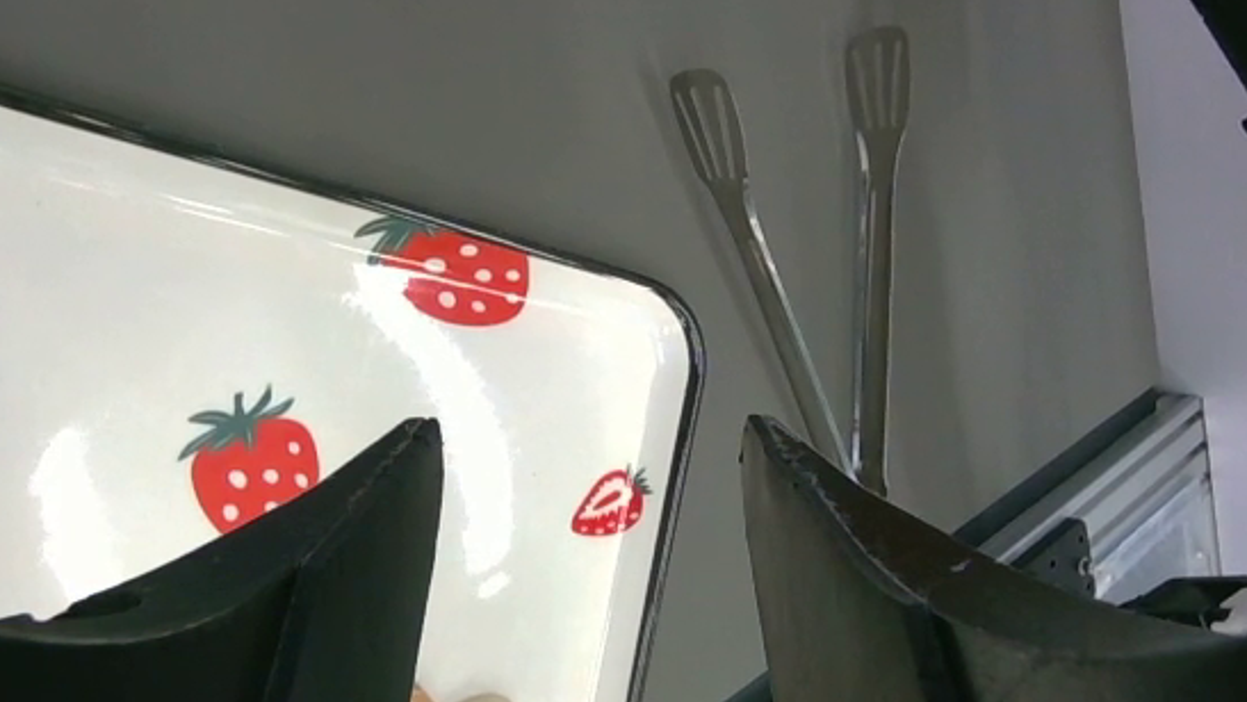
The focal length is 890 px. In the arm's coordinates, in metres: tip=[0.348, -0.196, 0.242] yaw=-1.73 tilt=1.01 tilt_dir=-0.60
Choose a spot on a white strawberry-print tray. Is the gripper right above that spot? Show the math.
White strawberry-print tray: at (119, 340)
Where the gripper would land: (269, 379)
Error right in the image ~ -0.051 m
Error up in the image ~ 0.015 m
Image right, in the arm's axes = (cos(yaw), sin(yaw)) = (cos(-1.73), sin(-1.73)) = (-0.159, -0.987)
Image up, in the arm's axes = (-sin(yaw), cos(yaw)) = (0.987, -0.159)
Move = error right * image right + error up * image up = -0.051 * (-0.159, -0.987) + 0.015 * (0.987, -0.159) = (0.023, 0.048) m
Goal = tip + move = (0.348, -0.196) + (0.023, 0.048) = (0.371, -0.148) m
Length of the move = sqrt(0.023**2 + 0.048**2) = 0.053 m
Lined up (within 0.02 m)? 0.053 >= 0.02, so no
